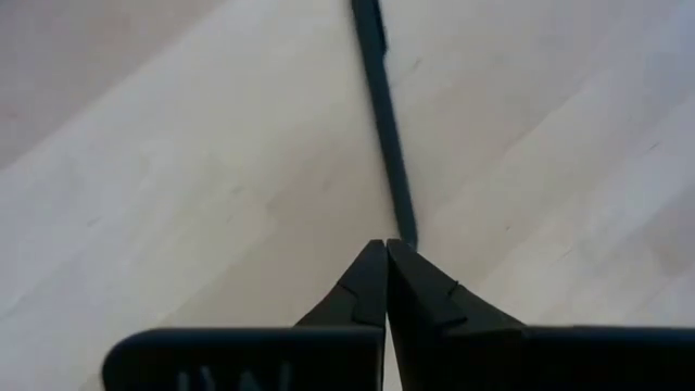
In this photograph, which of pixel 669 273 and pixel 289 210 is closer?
pixel 289 210

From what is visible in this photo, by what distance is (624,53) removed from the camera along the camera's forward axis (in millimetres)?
194

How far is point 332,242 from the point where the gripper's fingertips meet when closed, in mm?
72

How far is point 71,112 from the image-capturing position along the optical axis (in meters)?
0.150

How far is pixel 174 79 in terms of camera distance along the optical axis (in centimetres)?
15.5

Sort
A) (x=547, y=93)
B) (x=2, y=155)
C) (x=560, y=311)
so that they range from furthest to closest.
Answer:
(x=560, y=311) → (x=547, y=93) → (x=2, y=155)

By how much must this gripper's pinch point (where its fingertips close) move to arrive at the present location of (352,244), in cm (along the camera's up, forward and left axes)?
(-0.4, 7.1, 0.9)

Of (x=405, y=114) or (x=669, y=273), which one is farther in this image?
(x=669, y=273)

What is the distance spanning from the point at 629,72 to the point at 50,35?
0.941 feet

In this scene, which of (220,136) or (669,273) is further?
(669,273)

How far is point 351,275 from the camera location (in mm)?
80

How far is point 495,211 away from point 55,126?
0.703ft

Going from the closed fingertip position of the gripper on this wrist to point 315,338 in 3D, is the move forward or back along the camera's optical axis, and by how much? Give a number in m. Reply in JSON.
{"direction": "back", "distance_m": 0.075}

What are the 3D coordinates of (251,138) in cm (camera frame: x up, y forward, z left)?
(2.8, 16.5, 4.6)

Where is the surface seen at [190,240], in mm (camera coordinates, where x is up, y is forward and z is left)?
(-20, 166, 76)

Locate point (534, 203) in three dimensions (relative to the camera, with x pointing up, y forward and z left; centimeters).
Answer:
(-0.2, 19.7, -10.3)

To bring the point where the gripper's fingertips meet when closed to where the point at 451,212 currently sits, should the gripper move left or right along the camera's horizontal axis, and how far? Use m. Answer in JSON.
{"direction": "right", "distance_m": 0.044}

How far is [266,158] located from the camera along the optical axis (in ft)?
0.548

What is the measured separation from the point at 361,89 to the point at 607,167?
15.2 centimetres

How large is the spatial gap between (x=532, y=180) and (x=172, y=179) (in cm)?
18.6

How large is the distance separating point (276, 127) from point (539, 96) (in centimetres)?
14.0

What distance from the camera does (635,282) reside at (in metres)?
0.218

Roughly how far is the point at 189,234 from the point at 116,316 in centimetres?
5.2

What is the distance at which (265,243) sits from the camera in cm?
17.2

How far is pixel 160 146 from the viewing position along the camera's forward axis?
0.158 meters

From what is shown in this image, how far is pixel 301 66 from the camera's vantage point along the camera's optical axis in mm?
164

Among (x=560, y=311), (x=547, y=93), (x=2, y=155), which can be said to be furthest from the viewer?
(x=560, y=311)
